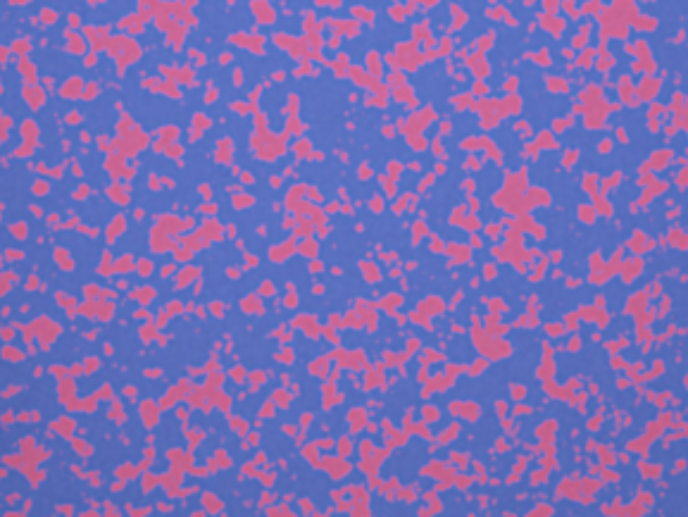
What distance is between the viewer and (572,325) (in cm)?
23.8

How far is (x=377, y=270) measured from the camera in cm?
22.8

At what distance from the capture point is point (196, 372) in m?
0.22

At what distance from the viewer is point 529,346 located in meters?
0.24

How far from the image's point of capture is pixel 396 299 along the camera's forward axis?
229mm
